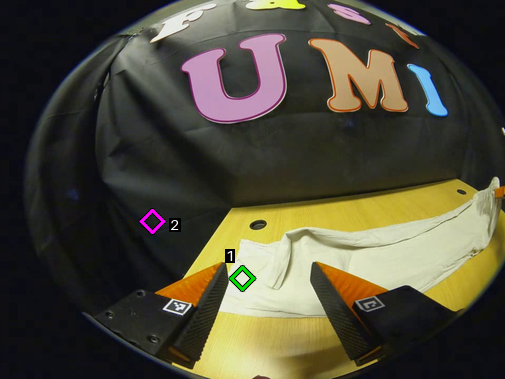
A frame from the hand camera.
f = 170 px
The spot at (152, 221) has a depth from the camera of 62.5 cm.
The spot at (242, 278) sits 30.1 cm from the camera.
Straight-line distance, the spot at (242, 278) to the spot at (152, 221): 52.8 cm.
